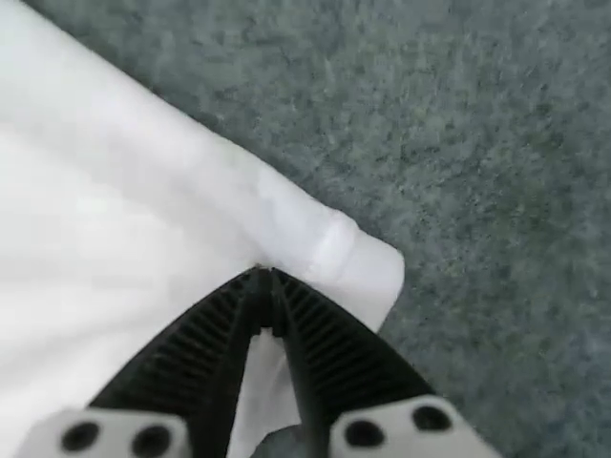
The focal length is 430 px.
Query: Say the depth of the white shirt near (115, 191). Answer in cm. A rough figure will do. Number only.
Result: 12
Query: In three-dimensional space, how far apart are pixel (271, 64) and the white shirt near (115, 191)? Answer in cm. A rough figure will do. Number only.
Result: 5
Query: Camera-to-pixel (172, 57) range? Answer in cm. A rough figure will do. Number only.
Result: 11
